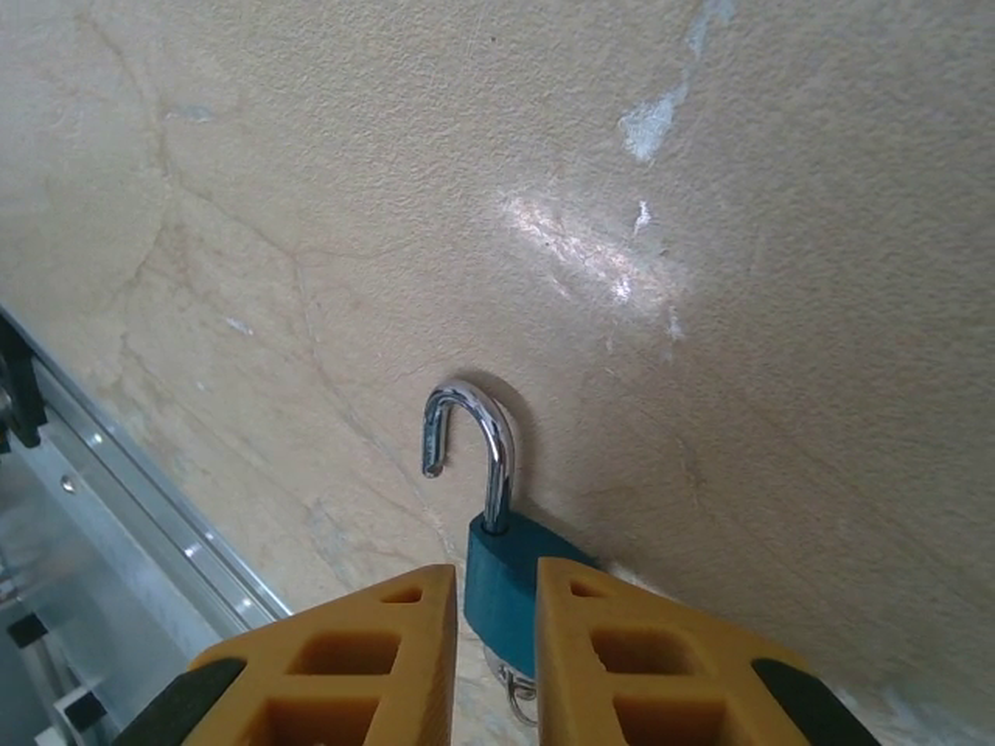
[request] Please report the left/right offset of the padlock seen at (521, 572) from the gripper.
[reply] 0.4 cm to the right
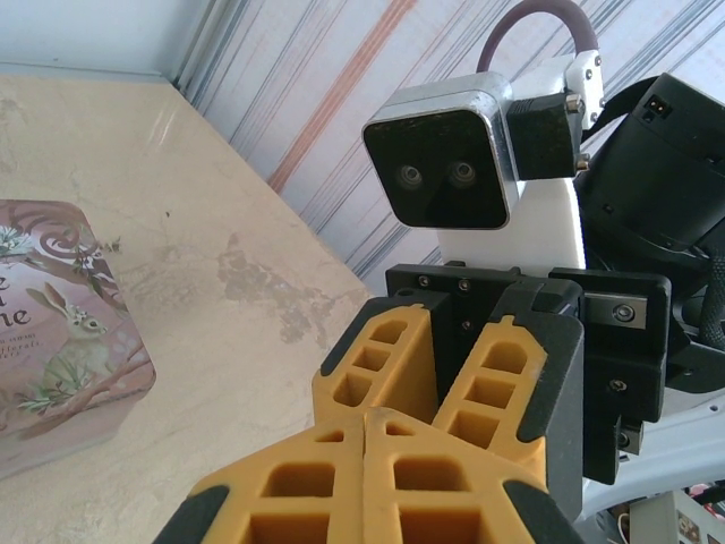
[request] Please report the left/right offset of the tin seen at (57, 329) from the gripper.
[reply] 20.1 cm to the left
